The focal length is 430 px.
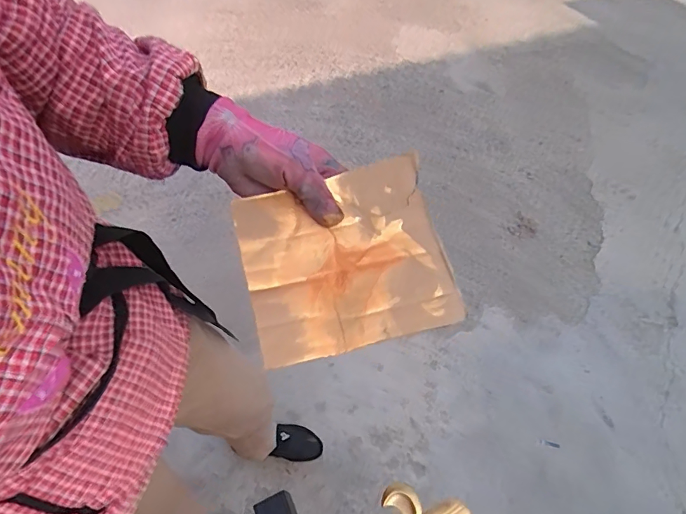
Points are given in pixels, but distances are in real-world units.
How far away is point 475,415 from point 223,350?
76.7 cm

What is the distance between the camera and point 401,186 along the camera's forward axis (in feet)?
1.146

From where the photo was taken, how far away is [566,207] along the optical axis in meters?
1.529

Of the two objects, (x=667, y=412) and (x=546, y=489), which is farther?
(x=667, y=412)

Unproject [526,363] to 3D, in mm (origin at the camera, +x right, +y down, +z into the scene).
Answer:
(505, 294, 1182)

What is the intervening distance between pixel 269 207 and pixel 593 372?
118.9 cm

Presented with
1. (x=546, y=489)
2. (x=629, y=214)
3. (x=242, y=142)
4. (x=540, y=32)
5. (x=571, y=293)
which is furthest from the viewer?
(x=540, y=32)

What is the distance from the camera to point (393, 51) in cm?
200.3

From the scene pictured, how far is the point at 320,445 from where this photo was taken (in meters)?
1.085

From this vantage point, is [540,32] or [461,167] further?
[540,32]

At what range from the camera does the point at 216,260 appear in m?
1.553

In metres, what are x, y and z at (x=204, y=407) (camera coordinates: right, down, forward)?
(-0.202, 0.219, 0.626)

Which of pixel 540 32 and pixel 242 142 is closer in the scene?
pixel 242 142

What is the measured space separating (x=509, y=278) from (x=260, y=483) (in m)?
0.921

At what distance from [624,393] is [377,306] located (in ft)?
3.761

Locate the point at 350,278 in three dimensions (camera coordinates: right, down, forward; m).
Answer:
(0.006, 0.017, 0.332)

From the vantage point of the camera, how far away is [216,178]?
1549 mm

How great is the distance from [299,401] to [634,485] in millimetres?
841

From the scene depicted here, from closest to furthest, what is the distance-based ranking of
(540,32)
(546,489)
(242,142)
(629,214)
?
(242,142)
(546,489)
(629,214)
(540,32)

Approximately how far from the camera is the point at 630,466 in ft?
3.449

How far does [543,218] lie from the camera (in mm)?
1462

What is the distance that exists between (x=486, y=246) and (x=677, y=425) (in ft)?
2.236

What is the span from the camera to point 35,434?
0.255 m
